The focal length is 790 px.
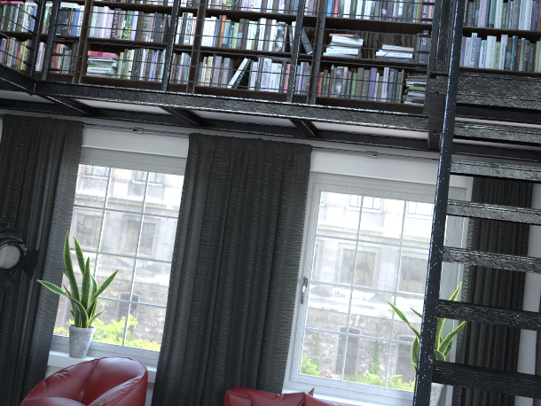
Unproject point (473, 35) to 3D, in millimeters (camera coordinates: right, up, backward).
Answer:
(1403, 1162, -5350)

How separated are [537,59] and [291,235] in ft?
6.88

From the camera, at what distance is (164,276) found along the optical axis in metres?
6.10

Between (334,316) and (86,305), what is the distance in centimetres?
187

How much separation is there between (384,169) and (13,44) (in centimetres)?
300

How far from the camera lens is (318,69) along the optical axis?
218 inches

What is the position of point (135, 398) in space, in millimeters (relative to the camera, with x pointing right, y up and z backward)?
(-880, -1270, -5234)

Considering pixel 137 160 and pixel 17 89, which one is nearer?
pixel 17 89

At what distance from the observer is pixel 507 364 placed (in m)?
5.31

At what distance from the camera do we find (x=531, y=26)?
208 inches

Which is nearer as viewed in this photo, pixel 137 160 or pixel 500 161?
pixel 500 161

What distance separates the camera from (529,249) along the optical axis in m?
5.44

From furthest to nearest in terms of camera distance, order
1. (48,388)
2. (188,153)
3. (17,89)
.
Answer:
(188,153) → (48,388) → (17,89)

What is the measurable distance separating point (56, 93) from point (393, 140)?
236cm

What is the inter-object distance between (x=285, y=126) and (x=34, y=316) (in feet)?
7.77

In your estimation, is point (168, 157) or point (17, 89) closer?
point (17, 89)

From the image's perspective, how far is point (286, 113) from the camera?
490 cm

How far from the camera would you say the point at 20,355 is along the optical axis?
6028 mm

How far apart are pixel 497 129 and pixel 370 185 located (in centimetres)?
263

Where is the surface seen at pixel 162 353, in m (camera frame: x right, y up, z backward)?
(-0.78, -1.09, -5.82)

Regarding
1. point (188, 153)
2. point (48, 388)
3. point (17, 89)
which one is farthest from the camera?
point (188, 153)

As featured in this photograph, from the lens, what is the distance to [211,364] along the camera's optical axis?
575 cm

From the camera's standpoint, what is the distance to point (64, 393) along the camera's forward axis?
5.51 m
